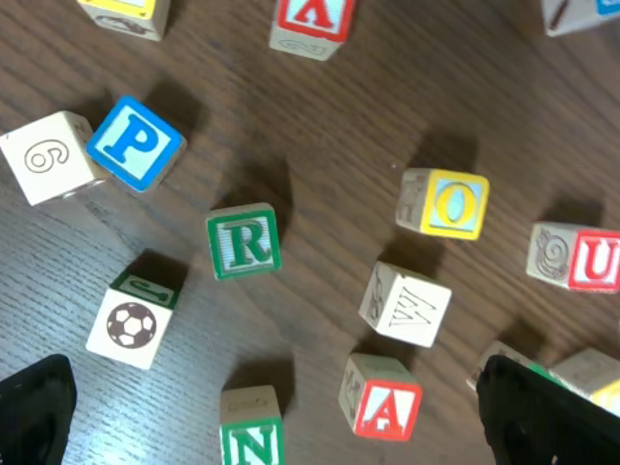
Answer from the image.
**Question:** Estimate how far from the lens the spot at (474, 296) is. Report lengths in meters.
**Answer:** 0.242 meters

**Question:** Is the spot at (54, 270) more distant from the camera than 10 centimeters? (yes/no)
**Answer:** yes

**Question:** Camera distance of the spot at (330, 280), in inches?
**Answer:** 8.8 inches

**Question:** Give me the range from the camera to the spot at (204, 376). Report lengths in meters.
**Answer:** 0.219 meters

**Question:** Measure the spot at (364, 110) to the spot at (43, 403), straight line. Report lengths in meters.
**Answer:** 0.185 meters

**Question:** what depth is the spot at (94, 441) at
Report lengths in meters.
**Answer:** 0.212 meters

